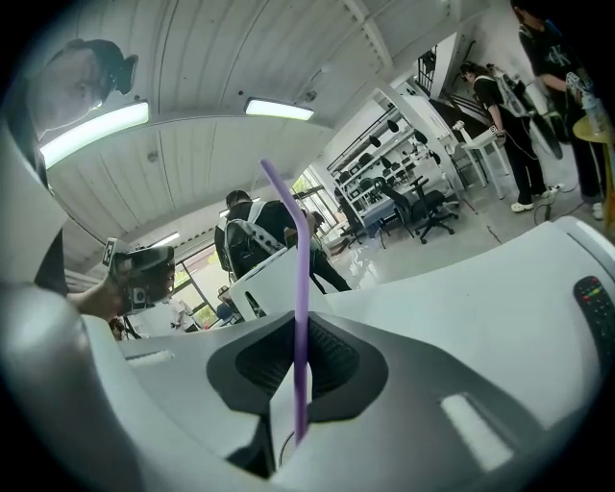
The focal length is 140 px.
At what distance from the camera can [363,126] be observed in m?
6.402

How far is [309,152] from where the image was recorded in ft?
11.602

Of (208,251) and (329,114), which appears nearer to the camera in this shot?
(329,114)

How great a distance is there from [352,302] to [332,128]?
3.817m

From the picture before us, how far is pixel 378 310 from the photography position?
30.9 centimetres

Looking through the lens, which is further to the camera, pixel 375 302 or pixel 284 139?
pixel 284 139

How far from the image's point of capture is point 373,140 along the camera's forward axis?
2.173 meters

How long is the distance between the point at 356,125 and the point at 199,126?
27.893 feet

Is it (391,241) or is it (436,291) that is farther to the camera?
(391,241)

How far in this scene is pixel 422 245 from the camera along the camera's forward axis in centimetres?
164.3

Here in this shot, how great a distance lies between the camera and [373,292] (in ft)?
1.246

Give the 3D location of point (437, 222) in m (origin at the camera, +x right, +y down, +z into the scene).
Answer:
(1.777, -0.290, 1.536)

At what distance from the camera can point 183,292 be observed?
357.8 centimetres

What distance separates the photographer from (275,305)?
29.4cm

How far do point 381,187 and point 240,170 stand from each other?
262.8 centimetres

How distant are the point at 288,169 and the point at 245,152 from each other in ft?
5.893

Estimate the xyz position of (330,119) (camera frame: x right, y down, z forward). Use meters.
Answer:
(0.568, -2.796, 2.654)

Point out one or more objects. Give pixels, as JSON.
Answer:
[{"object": "straw", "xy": [300, 308]}]
